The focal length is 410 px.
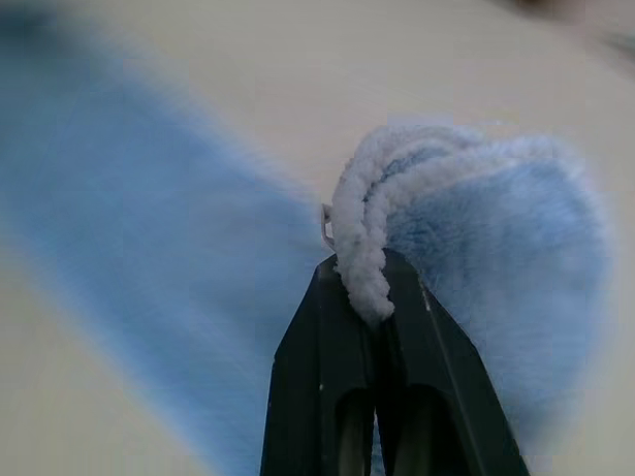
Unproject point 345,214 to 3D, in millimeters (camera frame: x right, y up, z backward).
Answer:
(5, 4, -77)

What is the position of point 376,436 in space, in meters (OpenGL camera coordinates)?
(0.010, -0.035, -0.072)

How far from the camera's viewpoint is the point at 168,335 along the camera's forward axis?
0.162 m

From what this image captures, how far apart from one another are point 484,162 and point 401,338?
52mm

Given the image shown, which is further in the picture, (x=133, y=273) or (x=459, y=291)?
(x=133, y=273)

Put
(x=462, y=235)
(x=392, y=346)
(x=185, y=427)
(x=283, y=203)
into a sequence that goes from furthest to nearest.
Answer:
(x=283, y=203) → (x=185, y=427) → (x=462, y=235) → (x=392, y=346)

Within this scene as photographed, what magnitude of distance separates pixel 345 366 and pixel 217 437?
0.106 meters

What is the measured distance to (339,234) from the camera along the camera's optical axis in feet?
0.249

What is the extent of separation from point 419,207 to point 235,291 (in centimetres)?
10.6

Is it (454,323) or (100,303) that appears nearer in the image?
(454,323)

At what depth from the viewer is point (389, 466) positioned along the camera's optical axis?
6.3 cm

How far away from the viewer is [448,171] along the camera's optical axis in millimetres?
92

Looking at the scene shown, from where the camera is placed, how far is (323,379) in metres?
0.059

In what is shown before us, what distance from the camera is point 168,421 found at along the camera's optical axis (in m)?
0.146

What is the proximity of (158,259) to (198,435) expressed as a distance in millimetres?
75

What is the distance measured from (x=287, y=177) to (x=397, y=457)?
0.564 ft

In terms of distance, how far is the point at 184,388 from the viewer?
0.152m

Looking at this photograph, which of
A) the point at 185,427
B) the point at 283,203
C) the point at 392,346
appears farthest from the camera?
the point at 283,203

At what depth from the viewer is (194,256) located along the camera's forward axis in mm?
181

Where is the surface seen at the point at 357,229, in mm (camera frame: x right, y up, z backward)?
(7, 2, -75)

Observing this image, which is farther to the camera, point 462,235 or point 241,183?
point 241,183

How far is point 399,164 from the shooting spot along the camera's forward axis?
0.293 feet
